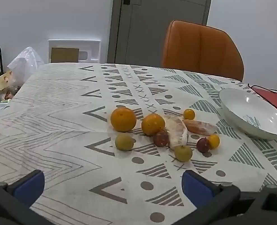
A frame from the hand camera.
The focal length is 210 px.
How far off is the spot at pixel column 44, row 102 from whoever took this picture? In cm, please.
Roughly 38.5 centimeters.
which one is more distant the spot at pixel column 112, row 104 or the spot at pixel column 72, row 209
The spot at pixel column 112, row 104.
How much distance separates the camera from the white bowl near column 232, row 114? In cm, please.
Roughly 40.5 centimeters.
